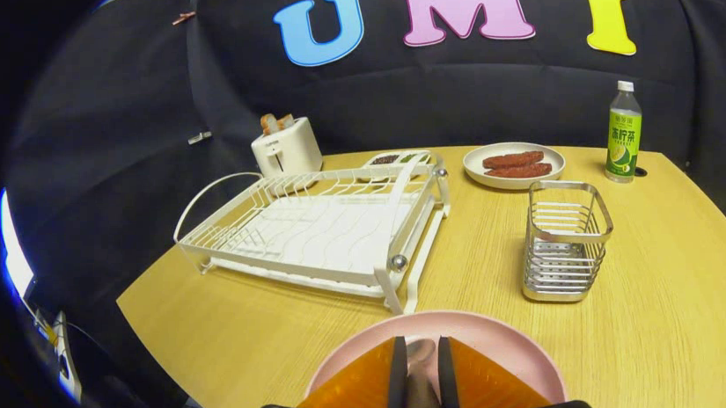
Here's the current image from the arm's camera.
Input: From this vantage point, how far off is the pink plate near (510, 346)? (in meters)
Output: 0.184 m
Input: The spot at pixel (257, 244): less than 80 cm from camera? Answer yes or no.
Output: Yes
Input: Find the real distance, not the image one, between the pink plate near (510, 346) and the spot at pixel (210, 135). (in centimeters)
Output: 120.3 cm
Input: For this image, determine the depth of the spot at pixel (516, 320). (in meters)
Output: 0.224 m
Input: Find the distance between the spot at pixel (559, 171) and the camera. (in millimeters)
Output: 403 mm
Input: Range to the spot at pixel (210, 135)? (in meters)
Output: 1.016 m
